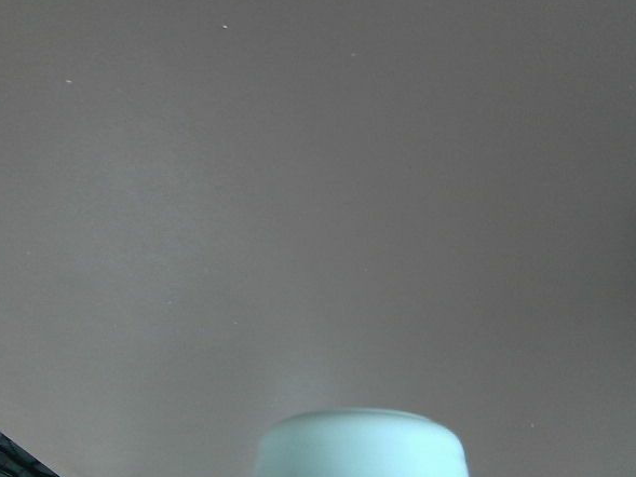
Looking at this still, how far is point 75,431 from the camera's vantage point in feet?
2.11

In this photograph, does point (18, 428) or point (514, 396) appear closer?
point (514, 396)

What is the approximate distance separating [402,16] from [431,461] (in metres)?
0.21

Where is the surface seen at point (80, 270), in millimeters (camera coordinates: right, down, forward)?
(-198, 27, 418)

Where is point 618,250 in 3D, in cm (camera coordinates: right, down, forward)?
(21.0, 0.9, 35.1)

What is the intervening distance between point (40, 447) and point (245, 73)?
0.66m

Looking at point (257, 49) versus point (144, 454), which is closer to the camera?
point (257, 49)

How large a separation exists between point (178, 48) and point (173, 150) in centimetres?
7.0

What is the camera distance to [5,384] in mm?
573

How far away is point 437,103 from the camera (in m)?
0.29

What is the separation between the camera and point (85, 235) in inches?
15.29

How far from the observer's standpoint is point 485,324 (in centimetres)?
42.0

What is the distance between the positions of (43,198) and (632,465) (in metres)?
0.67

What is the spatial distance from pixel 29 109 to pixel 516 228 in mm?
326

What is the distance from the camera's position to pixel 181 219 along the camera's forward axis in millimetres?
368

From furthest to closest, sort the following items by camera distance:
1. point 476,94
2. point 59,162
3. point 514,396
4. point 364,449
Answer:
point 514,396, point 59,162, point 476,94, point 364,449

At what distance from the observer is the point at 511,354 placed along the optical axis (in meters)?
0.45

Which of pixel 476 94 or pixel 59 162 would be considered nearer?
pixel 476 94

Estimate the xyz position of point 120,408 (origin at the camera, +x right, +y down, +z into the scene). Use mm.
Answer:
(-232, 200, 586)

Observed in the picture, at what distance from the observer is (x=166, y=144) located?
32.3 centimetres

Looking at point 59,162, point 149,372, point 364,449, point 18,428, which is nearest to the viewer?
point 364,449

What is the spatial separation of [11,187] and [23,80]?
95 mm

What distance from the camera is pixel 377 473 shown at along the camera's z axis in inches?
4.51
